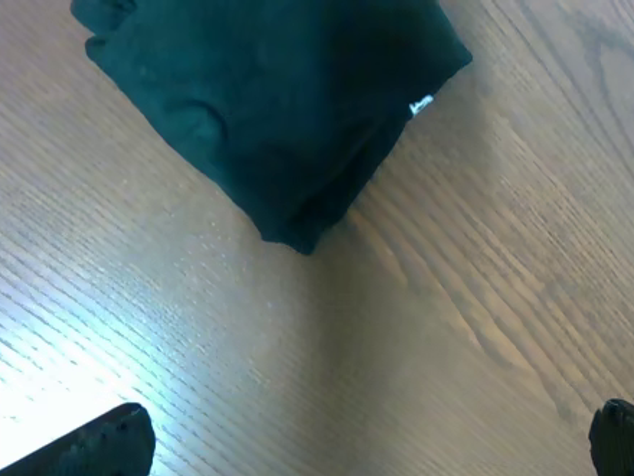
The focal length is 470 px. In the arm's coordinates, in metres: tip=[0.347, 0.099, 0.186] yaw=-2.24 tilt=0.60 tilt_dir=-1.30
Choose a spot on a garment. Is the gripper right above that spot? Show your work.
Garment: at (270, 100)
Where the gripper would land: (247, 322)
Offset right in the image ~ 0.006 m
Offset up in the image ~ 0.122 m
Image right, in the arm's axes = (cos(yaw), sin(yaw)) = (cos(-2.24), sin(-2.24)) = (-0.620, -0.784)
Image up, in the arm's axes = (-sin(yaw), cos(yaw)) = (0.784, -0.620)
Move = offset right * image right + offset up * image up = 0.006 * (-0.620, -0.784) + 0.122 * (0.784, -0.620) = (0.092, -0.080) m
Target = tip + move = (0.347, 0.099) + (0.092, -0.080) = (0.439, 0.019) m
Length of the move = sqrt(0.092**2 + (-0.080)**2) = 0.122 m
Lined up (within 0.02 m)? 0.122 >= 0.02, so no
